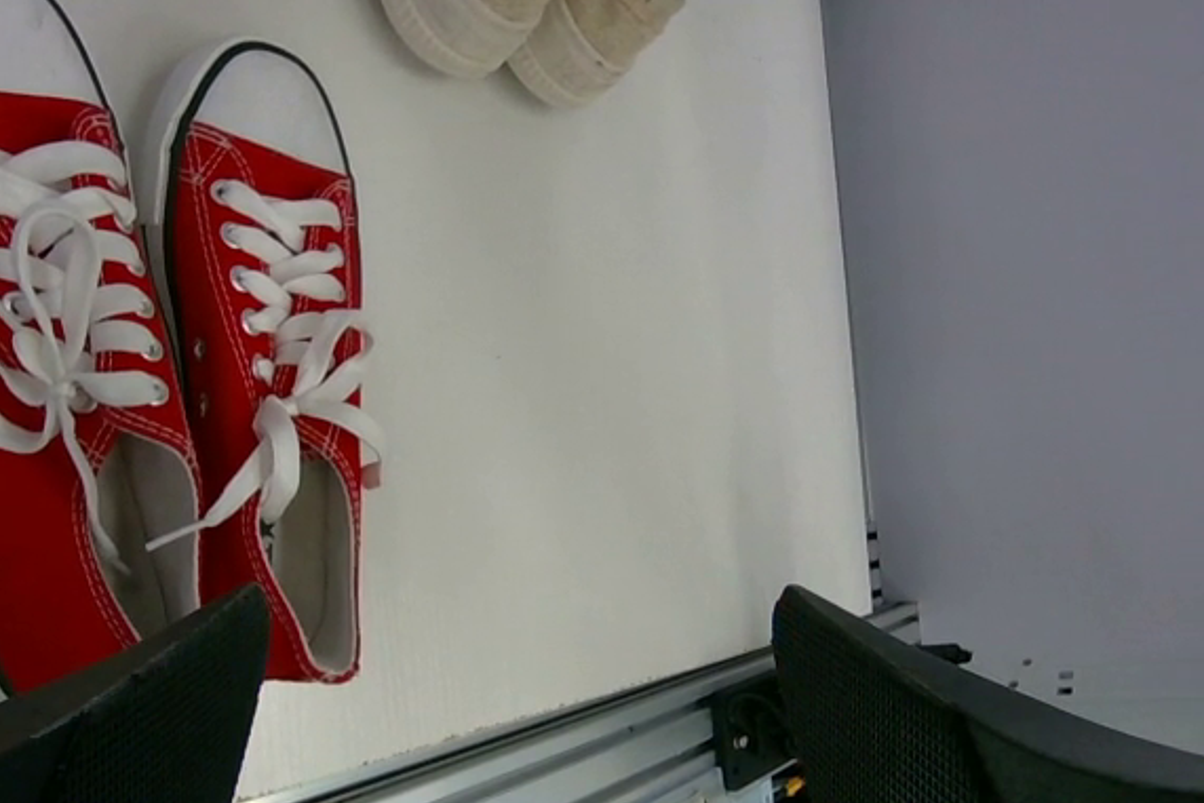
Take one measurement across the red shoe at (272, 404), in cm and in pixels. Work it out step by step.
Real size ≈ 23.1 cm
Edge pixels: (229, 42), (306, 676)
Apparent size = sqrt((306 - 229)^2 + (676 - 42)^2) = 639 px
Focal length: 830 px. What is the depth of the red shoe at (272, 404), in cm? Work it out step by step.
Distance = focal length * real size / apparent size = 830 * 23.1 / 639 = 30.0 cm
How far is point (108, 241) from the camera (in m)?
0.246
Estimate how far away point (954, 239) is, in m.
0.833
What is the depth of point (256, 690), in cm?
14.3
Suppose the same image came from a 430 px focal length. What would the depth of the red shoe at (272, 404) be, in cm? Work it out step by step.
Distance = focal length * real size / apparent size = 430 * 23.1 / 639 = 15.5 cm
